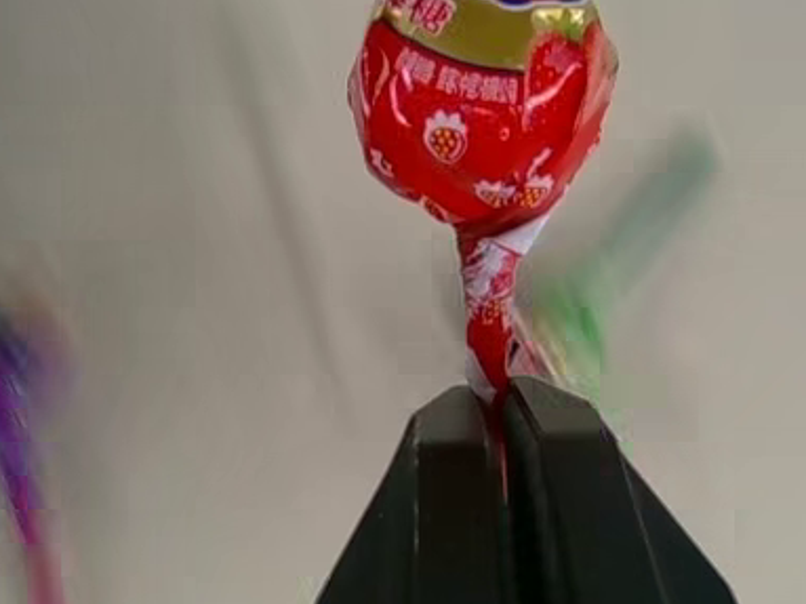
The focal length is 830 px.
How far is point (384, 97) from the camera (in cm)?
8.7
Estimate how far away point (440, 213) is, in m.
0.090
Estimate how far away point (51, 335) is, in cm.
16.4
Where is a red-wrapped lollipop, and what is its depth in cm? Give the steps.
Pixel: (480, 81)
Endpoints: (357, 134), (568, 183)
Size in the image = √((568 - 357)² + (183 - 134)²) = 217 px
True size ≈ 2.3 cm
Depth = focal length × true size / size in the image = 830 × 2.3 / 217 = 8.8 cm
